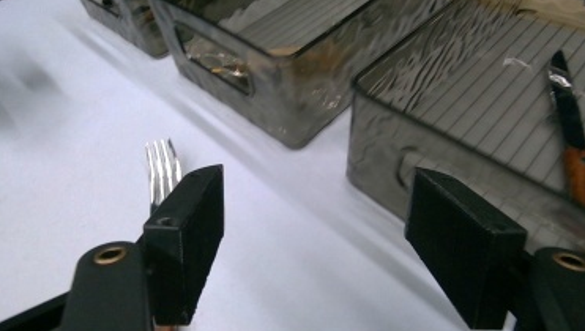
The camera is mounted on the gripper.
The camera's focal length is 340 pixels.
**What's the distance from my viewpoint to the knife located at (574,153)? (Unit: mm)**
~205 mm

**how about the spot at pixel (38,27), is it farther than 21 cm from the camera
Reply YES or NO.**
YES

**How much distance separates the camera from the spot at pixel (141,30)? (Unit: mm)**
~299 mm

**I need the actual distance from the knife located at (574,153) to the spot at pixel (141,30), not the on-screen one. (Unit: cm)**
~33.4 cm

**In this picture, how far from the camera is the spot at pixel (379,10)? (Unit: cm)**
~21.5 cm

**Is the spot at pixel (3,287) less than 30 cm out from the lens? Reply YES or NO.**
YES

